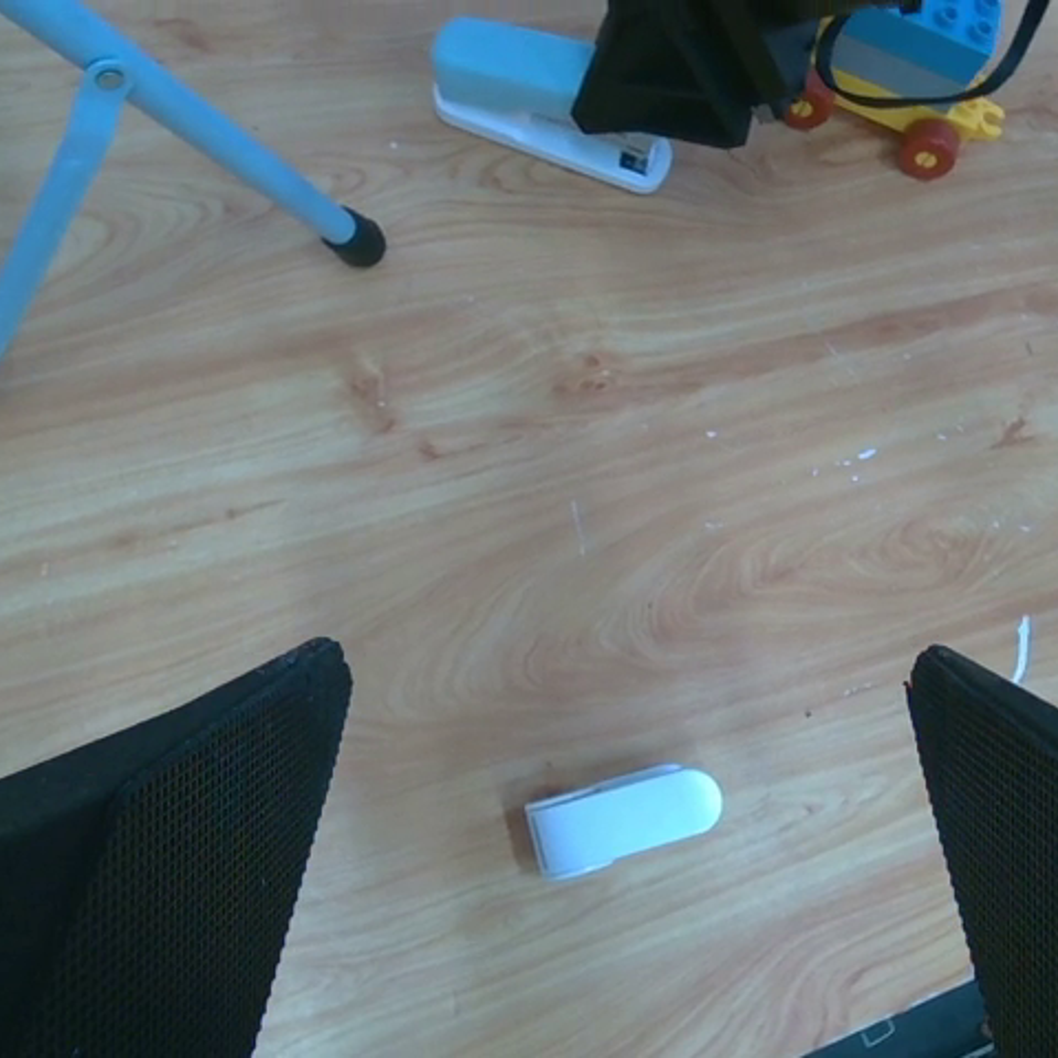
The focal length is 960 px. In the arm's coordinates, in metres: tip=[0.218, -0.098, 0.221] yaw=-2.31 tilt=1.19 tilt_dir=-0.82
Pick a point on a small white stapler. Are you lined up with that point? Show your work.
Small white stapler: pixel (505, 67)
Going straight down, the gripper lands at: (515, 760)
Gap right in the picture ≈ -0.023 m
Gap up in the picture ≈ 0.264 m
Picture right, in the arm's axes = (cos(yaw), sin(yaw)) = (cos(-2.31), sin(-2.31)) = (-0.674, -0.739)
Picture up, in the arm's axes = (-sin(yaw), cos(yaw)) = (0.739, -0.674)
Move = gap right × picture right + gap up × picture up = -0.023 × (-0.674, -0.739) + 0.264 × (0.739, -0.674) = (0.211, -0.161) m
Target = tip + move = (0.218, -0.098) + (0.211, -0.161) = (0.429, -0.259) m
Distance to move = √(0.211² + (-0.161)²) = 0.265 m
Lined up (within 0.02 m)? 0.265 ≥ 0.02, so no
